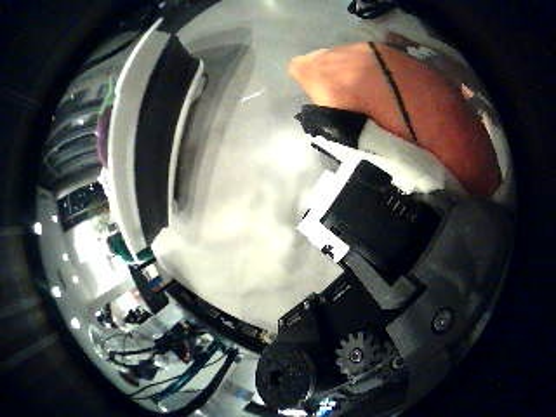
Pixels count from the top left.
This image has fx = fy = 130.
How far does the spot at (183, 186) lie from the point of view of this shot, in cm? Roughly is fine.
21 centimeters.
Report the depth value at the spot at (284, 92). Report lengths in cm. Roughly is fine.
11 centimeters.
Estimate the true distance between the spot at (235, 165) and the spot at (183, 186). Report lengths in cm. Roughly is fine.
13 centimeters.
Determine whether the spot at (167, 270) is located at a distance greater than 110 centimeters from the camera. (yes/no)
No.
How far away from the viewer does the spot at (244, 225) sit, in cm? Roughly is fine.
17 centimeters.
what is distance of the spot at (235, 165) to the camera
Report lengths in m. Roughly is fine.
0.15 meters.
